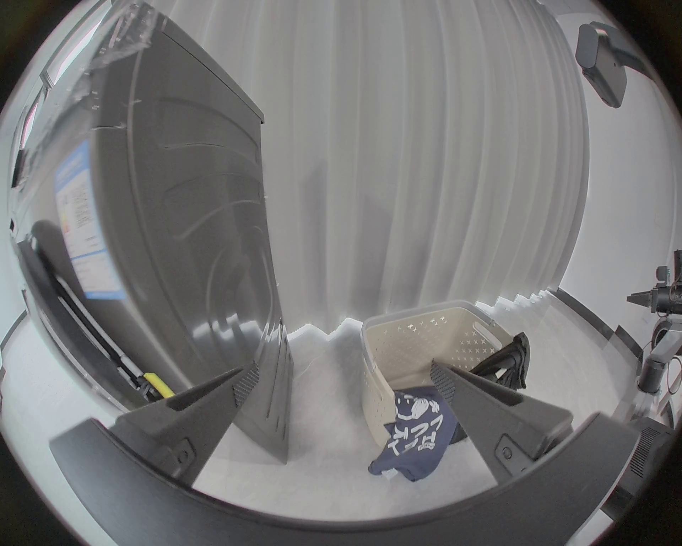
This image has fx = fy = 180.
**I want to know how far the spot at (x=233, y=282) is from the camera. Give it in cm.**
24.6 centimetres

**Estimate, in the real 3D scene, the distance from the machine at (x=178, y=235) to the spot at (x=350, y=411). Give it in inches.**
26.3 inches

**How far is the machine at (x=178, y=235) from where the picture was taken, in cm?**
13.2 centimetres

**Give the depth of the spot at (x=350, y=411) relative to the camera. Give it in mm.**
535 millimetres

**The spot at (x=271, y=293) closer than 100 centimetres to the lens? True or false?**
True

